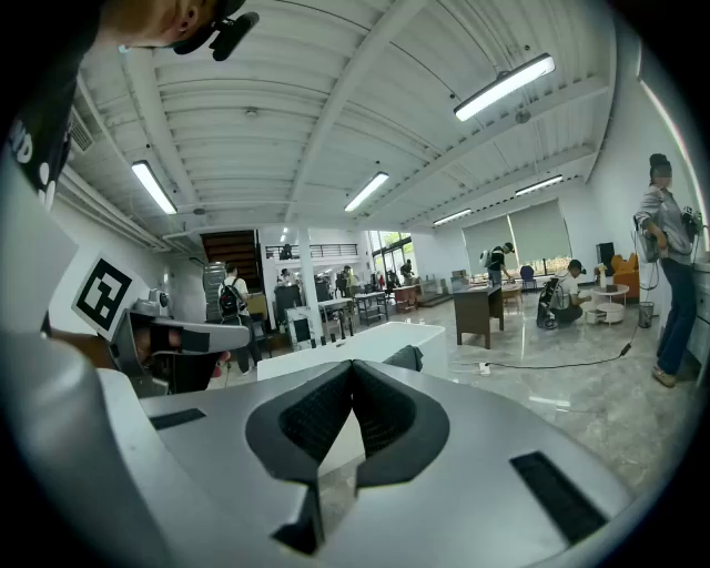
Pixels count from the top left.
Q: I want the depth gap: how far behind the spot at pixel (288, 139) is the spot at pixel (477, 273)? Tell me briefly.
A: Looks like 10.3 feet.
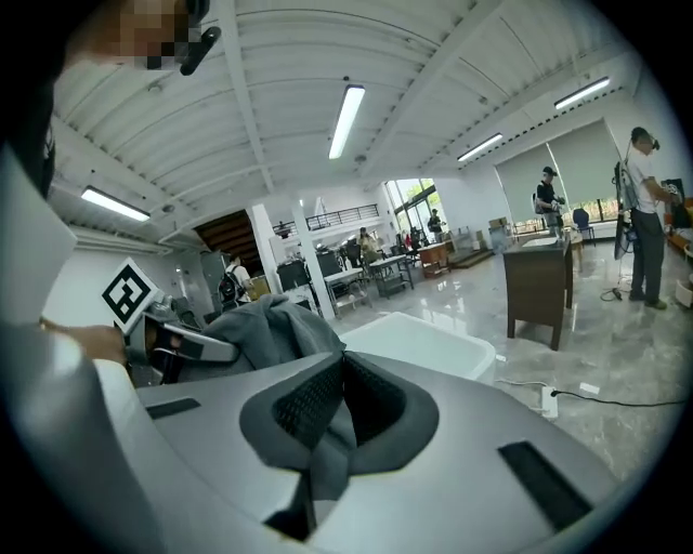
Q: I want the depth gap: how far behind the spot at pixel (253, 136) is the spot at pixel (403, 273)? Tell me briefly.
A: Looks like 9.0 feet.
